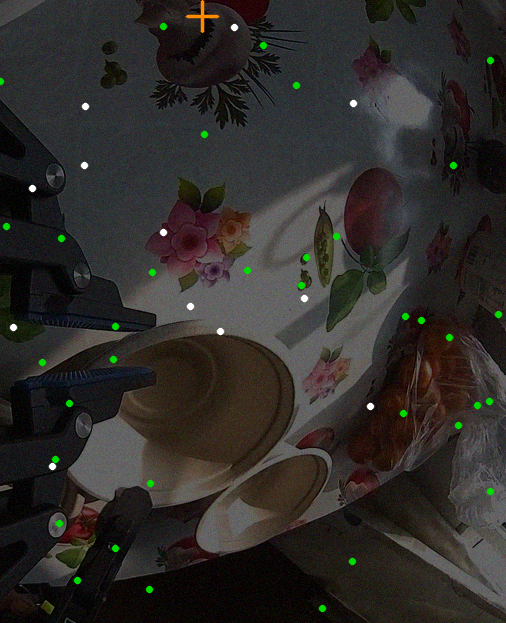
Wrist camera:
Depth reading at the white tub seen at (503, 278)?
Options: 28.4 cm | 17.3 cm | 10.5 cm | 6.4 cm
28.4 cm
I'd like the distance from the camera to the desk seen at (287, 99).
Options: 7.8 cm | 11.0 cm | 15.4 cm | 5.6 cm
15.4 cm
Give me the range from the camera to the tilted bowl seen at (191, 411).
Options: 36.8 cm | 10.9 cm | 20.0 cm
20.0 cm
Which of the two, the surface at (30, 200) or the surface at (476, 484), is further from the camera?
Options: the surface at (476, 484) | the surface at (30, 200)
the surface at (476, 484)
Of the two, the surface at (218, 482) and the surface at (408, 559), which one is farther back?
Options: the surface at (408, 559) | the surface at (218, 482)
the surface at (408, 559)
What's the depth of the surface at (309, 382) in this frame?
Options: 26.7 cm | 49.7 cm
26.7 cm
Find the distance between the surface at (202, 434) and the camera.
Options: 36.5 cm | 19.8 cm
19.8 cm
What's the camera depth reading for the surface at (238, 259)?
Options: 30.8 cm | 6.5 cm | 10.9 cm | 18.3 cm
18.3 cm
